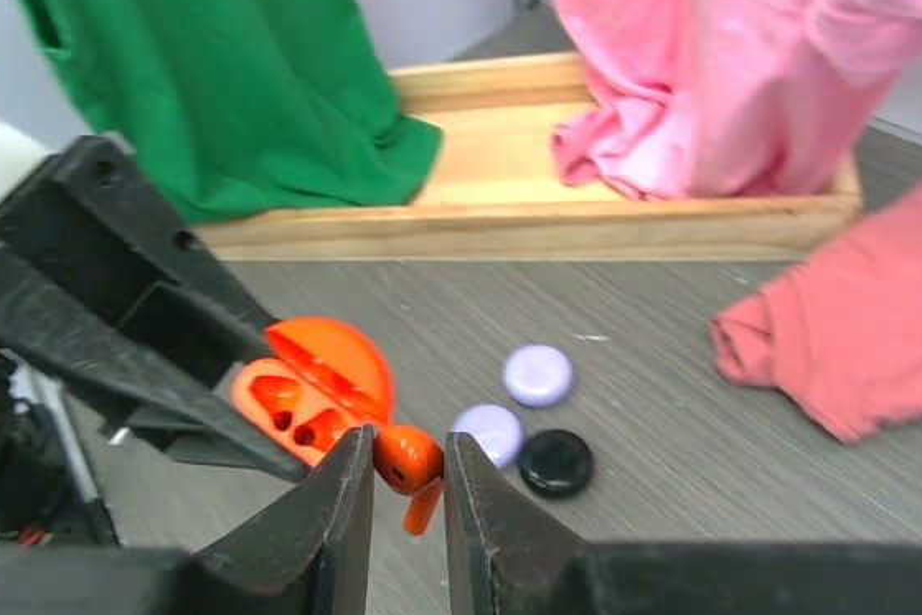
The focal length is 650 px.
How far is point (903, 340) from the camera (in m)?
0.392
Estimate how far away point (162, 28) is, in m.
0.497
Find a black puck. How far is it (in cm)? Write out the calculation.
Location: (558, 462)
Edge pixels: (517, 464), (592, 464)
Span in the image = 592 - 517 = 75 px
Physical span ≈ 4.8 cm
Distance = focal length * physical span / span in the image = 650 * 4.8 / 75 = 41.6 cm
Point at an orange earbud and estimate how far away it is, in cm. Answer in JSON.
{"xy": [409, 464], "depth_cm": 13.9}
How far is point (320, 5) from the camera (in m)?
0.600
